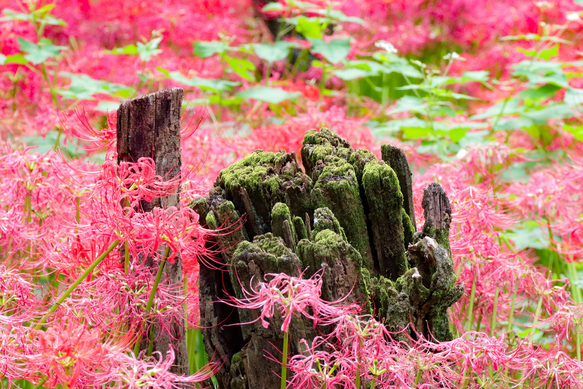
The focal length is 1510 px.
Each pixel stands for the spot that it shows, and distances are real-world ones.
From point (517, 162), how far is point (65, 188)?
10.9 ft

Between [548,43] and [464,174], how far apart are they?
4.03m

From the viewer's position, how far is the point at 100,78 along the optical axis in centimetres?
779

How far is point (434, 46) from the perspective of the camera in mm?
10618

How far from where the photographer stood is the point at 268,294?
287 centimetres

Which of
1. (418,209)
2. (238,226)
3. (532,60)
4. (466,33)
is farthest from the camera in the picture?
(466,33)

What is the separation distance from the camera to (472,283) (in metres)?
4.40

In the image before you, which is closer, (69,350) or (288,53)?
(69,350)

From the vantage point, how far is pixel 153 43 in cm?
641

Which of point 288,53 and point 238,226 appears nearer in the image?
point 238,226

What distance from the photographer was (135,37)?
9.67 metres

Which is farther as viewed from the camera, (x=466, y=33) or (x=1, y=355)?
(x=466, y=33)

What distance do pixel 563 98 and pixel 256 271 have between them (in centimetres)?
401

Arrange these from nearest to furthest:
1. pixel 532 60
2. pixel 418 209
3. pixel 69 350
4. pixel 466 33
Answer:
pixel 69 350, pixel 418 209, pixel 532 60, pixel 466 33

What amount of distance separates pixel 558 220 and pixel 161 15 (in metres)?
3.70

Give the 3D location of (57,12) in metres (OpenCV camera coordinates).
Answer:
(-1.52, -1.18, 9.81)

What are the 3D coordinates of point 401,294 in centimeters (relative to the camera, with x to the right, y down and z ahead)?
(27, 24, 371)

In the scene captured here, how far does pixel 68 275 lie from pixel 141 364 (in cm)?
105

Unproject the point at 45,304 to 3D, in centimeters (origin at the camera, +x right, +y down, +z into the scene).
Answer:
(-64, 29, 394)

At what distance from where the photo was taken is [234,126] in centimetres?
685

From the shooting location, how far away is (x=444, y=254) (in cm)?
373

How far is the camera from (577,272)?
6145 mm

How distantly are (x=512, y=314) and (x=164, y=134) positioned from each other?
1.31 m
